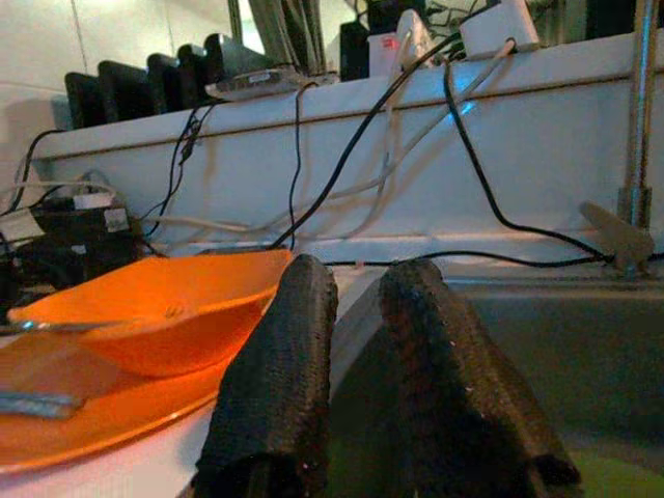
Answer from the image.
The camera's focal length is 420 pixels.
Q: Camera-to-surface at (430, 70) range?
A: ~465 mm.
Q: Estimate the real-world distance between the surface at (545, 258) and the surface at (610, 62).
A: ~207 mm.
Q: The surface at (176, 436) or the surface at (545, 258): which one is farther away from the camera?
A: The surface at (545, 258).
